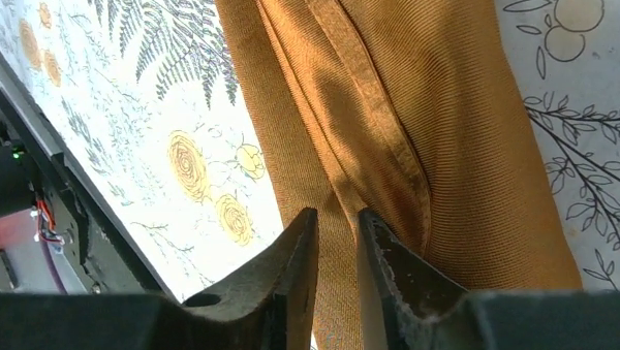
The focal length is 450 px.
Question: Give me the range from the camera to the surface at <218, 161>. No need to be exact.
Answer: Roughly 21 cm from the viewpoint.

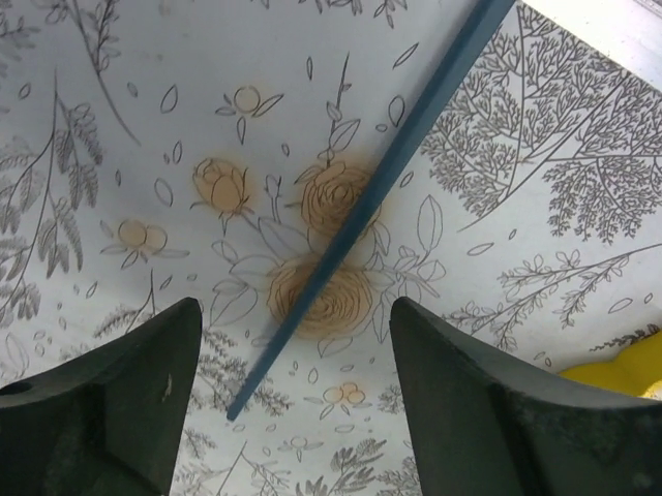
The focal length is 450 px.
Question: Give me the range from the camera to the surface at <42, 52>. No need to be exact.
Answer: Roughly 12 cm from the viewpoint.

